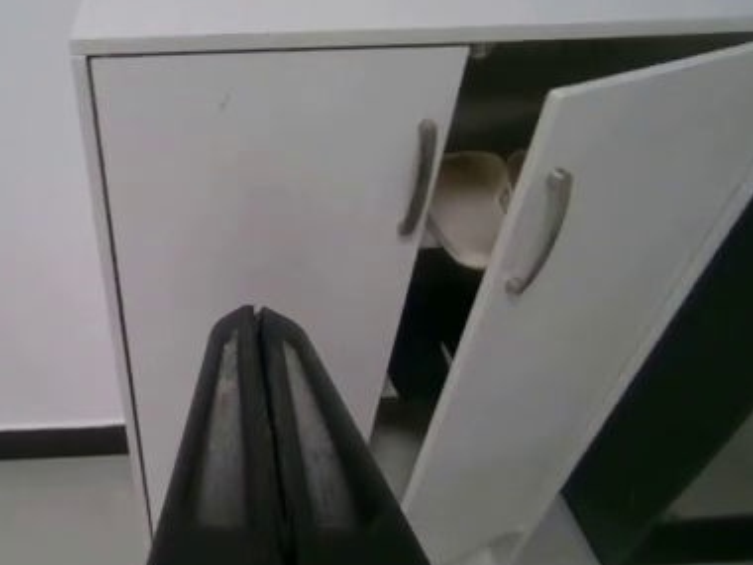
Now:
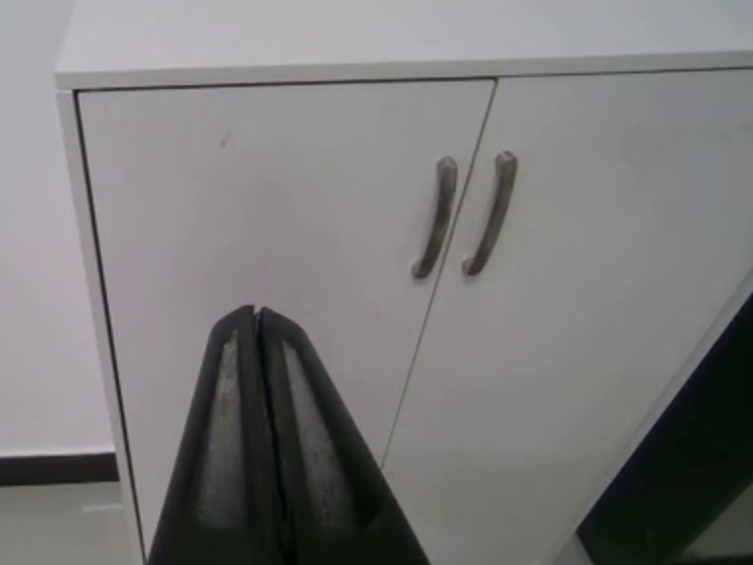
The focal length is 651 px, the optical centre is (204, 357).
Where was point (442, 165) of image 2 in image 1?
[423, 127]
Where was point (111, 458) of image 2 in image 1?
[122, 432]
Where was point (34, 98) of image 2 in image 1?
[45, 78]
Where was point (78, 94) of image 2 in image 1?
[91, 60]
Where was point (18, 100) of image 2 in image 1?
[31, 80]
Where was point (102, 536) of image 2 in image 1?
[108, 506]
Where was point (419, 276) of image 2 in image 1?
[404, 233]
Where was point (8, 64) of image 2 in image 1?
[22, 46]
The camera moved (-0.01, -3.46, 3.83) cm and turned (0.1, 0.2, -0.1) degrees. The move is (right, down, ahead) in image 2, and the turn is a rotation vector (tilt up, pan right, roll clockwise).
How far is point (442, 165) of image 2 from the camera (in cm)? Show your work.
Same point in image 1: (423, 127)
Lens distortion: small
With the camera's turn undone = (423, 127) rotated by (-0.1, -0.2, 0.1) degrees = (421, 129)
Disparity in y = 129 - 165 = -36 px
Pixels from centre = 129 - 357 = -228 px
Depth = (focal length * move down - pixels from centre * move ahead) / disparity = (651 * (-3.46) - (-228) * 3.83) / (-36) = (-2252.46 - (-873.24)) / (-36) = -1379.22 / (-36) = 38.3 cm
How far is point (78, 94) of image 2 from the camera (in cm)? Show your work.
Same point in image 1: (91, 60)
Lens distortion: small
With the camera's turn undone = (91, 60) rotated by (-0.1, -0.2, 0.1) degrees = (89, 61)
Disparity in y = 61 - 94 = -33 px
Pixels from centre = 61 - 357 = -296 px
Depth = (focal length * move down - pixels from centre * move ahead) / disparity = (651 * (-3.46) - (-296) * 3.83) / (-33) = (-2252.46 - (-1133.68)) / (-33) = -1118.78 / (-33) = 33.9 cm
